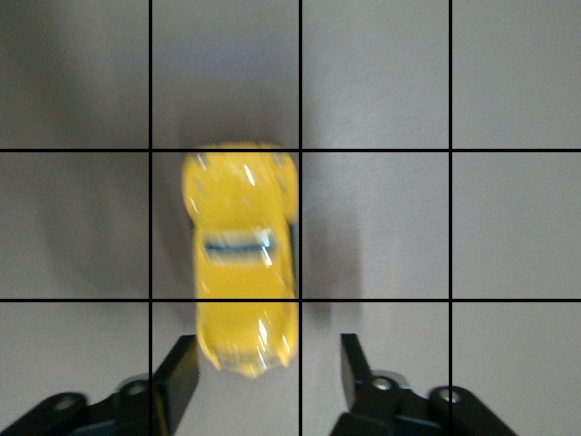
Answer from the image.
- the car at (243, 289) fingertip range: 4 centimetres
